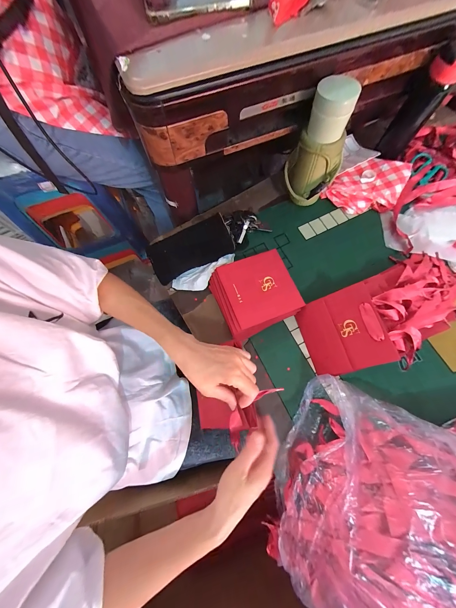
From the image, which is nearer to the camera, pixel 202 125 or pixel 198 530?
pixel 198 530

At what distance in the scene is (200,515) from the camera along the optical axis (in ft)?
1.003

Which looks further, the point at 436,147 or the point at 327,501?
the point at 436,147

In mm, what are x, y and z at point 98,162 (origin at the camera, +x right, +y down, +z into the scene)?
(-310, -337, 522)

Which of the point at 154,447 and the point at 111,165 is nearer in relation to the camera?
the point at 154,447

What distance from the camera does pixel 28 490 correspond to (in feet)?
0.708

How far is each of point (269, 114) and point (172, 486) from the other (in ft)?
2.478

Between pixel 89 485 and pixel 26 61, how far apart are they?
27.91 inches

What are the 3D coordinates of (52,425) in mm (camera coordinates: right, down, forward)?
(-198, 138, 247)

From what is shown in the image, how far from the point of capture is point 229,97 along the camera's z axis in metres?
0.324

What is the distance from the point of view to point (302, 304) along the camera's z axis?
17.09 inches

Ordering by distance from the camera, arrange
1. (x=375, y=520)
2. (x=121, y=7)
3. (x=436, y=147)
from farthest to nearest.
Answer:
(x=436, y=147) > (x=121, y=7) > (x=375, y=520)

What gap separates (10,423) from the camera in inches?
7.96

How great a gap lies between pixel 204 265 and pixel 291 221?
238mm

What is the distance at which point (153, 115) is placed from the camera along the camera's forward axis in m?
0.313

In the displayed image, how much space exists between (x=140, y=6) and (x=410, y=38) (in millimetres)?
479

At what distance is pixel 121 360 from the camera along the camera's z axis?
1.447 feet

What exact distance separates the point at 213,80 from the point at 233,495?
0.570m

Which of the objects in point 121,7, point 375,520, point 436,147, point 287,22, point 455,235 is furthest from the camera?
point 436,147

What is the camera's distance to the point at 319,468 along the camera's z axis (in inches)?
12.98

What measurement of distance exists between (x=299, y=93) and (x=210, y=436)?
0.663m

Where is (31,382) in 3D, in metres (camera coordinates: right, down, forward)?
(-0.217, 0.087, 0.242)

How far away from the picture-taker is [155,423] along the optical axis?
45.6 cm
